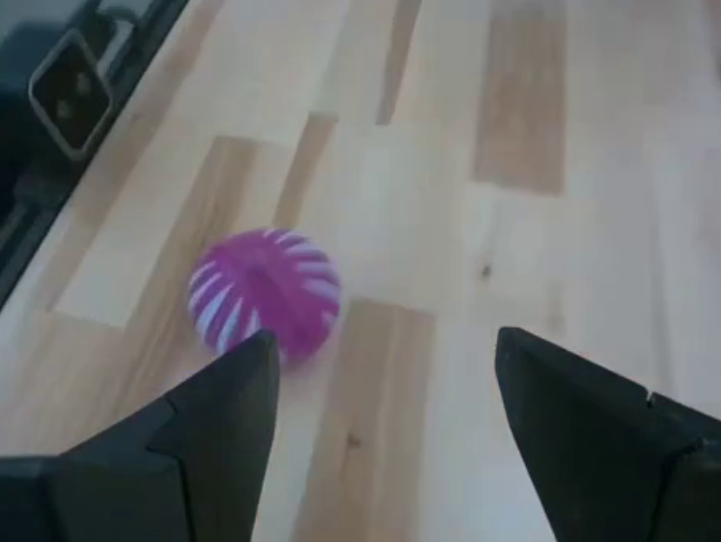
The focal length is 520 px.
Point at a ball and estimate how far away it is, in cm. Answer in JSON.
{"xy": [266, 285], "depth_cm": 17.5}
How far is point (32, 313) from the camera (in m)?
0.21
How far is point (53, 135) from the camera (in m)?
0.22
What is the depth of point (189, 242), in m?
0.23
